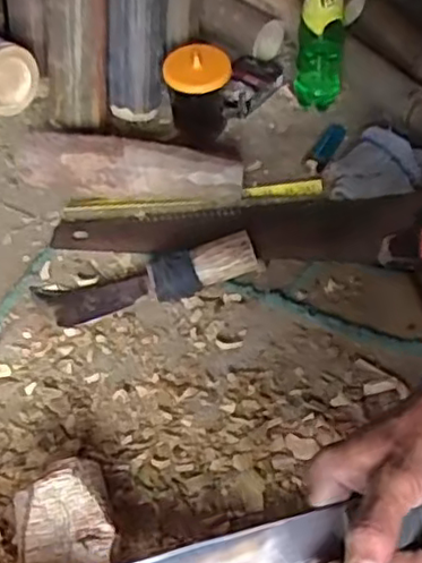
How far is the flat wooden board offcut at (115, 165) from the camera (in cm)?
80.0
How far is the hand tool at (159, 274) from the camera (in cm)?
74.0
